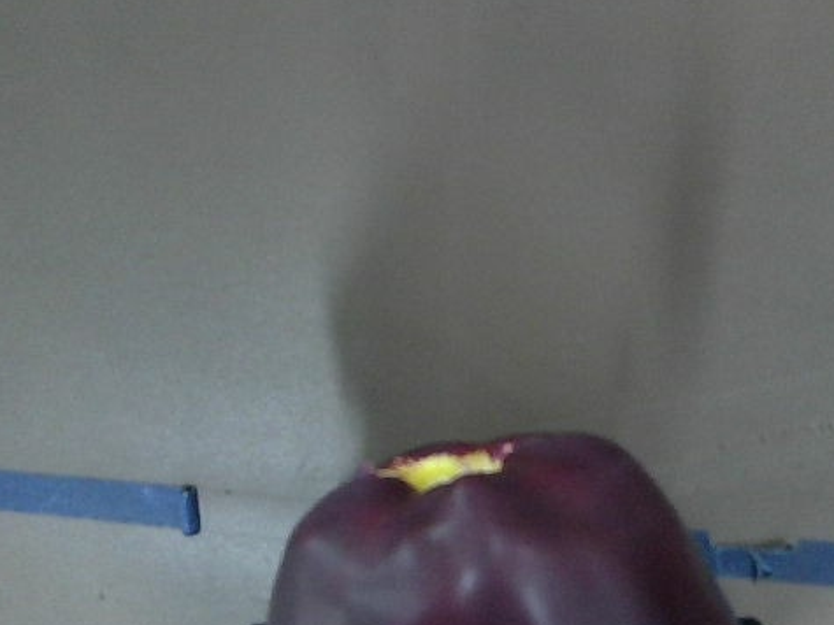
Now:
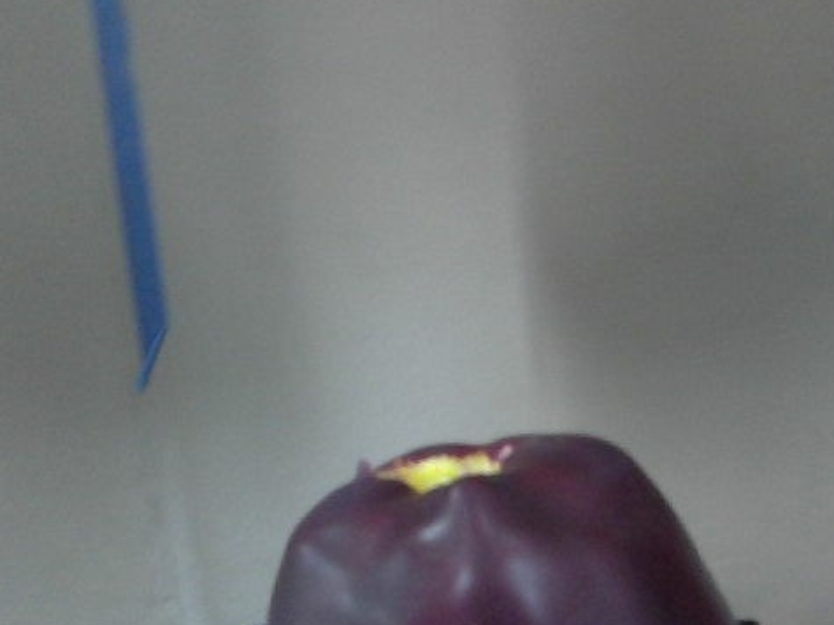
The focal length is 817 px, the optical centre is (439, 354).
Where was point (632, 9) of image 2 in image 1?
out of view
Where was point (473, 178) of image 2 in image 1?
out of view
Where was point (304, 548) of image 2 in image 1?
moved
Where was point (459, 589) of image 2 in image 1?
moved
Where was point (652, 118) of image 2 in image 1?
out of view
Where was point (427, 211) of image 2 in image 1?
out of view
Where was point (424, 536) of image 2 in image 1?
moved
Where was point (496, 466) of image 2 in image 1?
moved
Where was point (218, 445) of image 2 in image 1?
out of view
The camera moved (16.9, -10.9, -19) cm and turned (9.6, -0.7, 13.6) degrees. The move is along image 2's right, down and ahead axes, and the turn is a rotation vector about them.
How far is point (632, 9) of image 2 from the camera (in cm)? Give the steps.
Match in image 1: out of view, so can't triangulate
Estimated depth ≈ 26.0 cm
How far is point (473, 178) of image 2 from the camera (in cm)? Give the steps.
Match in image 1: out of view, so can't triangulate
Estimated depth ≈ 27.5 cm
